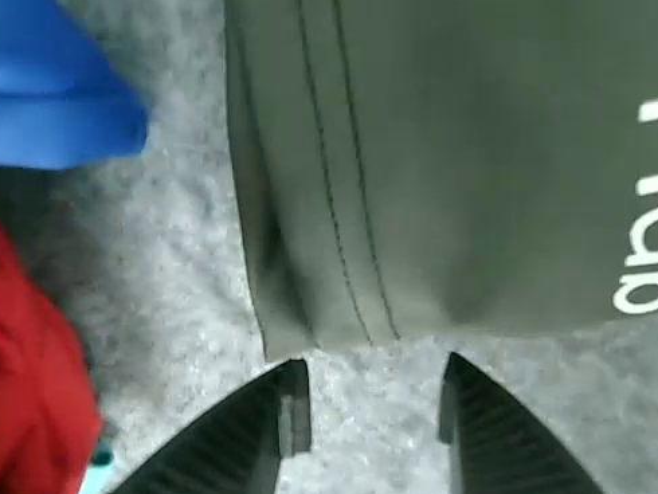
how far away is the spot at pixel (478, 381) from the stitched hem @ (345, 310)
I get 4.0 centimeters.
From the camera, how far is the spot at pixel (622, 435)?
The camera is 17.6 centimeters from the spot at pixel (622, 435).
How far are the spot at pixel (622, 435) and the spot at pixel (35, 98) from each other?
I'd say 17.3 centimeters.
